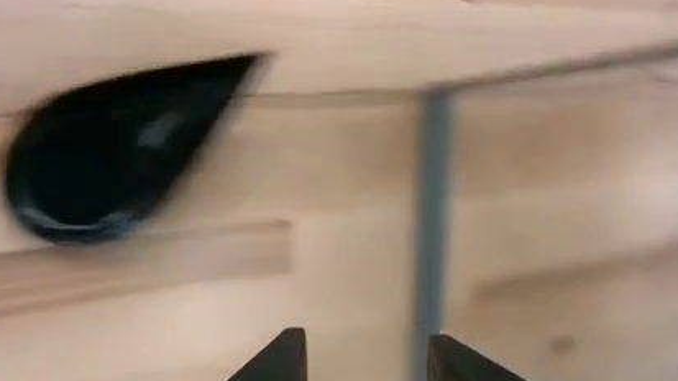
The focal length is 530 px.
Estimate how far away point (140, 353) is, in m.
0.20
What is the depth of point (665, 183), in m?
0.32
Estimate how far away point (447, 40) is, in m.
0.23
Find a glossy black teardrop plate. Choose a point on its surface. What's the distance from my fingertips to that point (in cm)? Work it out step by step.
Where the fingertips would meet: pixel (375, 355), depth ~ 11.0 cm
Glossy black teardrop plate: pixel (109, 143), depth ~ 17.8 cm
Ahead = object depth - fingertip depth = 17.8 - 11.0 = 6.8 cm
Right of the fingertips ~ -8.3 cm
Down from the fingertips ~ -5.9 cm
Straight-line distance = sqrt(ahead**2 + right**2 + down**2) = sqrt(6.8**2 + (-8.3)**2 + (-5.9)**2) = 12.2 cm
